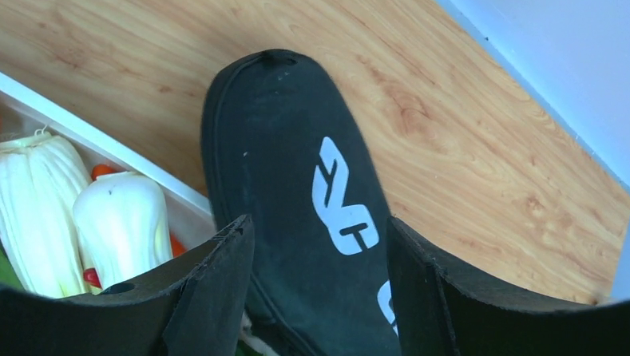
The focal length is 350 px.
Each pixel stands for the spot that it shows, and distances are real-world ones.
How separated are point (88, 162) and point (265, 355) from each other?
0.694ft

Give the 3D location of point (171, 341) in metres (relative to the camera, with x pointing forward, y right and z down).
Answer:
(0.065, -0.027, 0.031)

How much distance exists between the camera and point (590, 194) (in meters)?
0.651

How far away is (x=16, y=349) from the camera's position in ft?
0.120

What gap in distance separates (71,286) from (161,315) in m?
0.229

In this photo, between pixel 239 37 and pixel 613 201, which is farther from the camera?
pixel 613 201

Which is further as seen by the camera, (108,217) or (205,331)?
(108,217)

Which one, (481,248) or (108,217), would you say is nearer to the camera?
(108,217)

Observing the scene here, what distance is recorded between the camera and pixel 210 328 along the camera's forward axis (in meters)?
0.089

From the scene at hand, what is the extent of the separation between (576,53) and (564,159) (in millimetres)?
214

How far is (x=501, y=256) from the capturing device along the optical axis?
1.741ft

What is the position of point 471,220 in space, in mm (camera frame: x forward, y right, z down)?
(493, 227, 62)

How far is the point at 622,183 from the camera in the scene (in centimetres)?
71.6

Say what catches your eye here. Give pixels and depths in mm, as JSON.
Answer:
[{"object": "tray", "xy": [81, 131], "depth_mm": 205}]

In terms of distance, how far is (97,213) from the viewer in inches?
8.17

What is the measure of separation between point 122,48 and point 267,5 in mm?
138

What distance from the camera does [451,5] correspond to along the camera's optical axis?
45.6cm

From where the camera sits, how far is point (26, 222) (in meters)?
0.220
